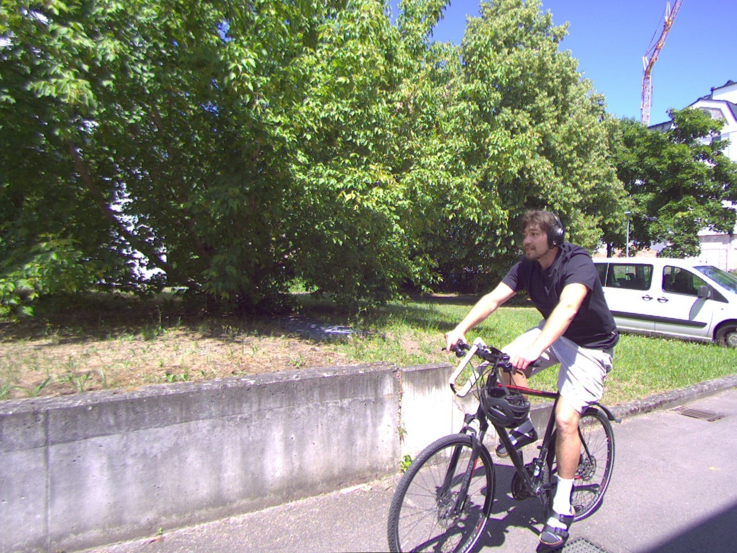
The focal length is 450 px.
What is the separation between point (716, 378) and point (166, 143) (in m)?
7.76

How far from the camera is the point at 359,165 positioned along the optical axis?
5219 millimetres

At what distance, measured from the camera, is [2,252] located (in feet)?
16.6

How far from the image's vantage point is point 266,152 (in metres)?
4.83

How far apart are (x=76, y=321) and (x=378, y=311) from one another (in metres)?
4.33

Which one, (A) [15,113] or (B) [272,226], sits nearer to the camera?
(A) [15,113]

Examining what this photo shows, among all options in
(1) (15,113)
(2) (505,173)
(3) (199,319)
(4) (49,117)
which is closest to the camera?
(4) (49,117)

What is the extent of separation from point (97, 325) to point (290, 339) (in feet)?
7.18

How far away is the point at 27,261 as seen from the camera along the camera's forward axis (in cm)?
430

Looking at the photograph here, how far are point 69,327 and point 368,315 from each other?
3.90 meters

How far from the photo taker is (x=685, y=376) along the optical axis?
5.98m

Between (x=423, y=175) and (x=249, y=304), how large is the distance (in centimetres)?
312

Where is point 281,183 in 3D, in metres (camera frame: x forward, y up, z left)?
(5.00, 0.97, 0.95)

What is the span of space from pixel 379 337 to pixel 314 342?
0.85m

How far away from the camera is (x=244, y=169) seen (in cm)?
480

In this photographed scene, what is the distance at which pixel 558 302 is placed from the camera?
2.73 metres

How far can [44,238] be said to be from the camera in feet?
13.5

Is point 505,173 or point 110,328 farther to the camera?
point 505,173

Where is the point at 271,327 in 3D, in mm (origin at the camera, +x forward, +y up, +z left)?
(5280, -564, 1117)

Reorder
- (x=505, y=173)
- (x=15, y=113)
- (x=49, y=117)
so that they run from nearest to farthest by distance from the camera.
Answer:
1. (x=49, y=117)
2. (x=15, y=113)
3. (x=505, y=173)

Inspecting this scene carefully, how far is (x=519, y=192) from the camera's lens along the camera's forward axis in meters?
17.7

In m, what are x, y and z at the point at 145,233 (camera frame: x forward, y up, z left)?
(5.30, 0.47, 2.54)

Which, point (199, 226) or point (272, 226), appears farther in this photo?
point (272, 226)
